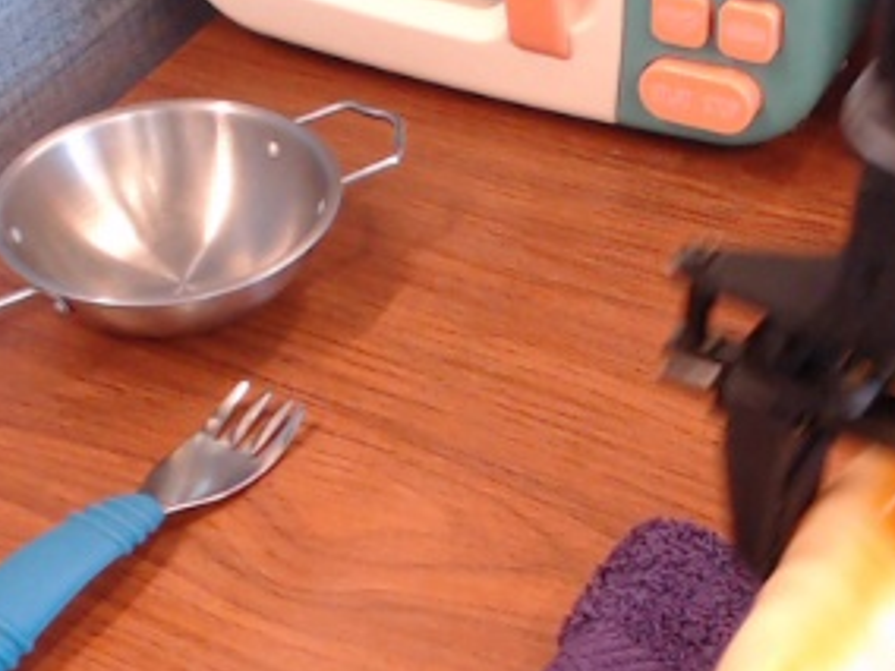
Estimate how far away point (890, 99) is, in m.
0.33
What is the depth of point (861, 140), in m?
0.33
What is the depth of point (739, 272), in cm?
37.2
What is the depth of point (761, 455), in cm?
38.2
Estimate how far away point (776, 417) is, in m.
0.37
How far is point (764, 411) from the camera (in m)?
0.37
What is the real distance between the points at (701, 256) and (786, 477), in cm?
4.9
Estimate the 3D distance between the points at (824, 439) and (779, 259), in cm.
4.6
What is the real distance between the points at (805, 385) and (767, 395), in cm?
1.0
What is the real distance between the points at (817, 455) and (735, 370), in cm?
4.0
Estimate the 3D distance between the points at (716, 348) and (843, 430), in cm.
3.0
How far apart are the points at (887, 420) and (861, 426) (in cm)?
0.6
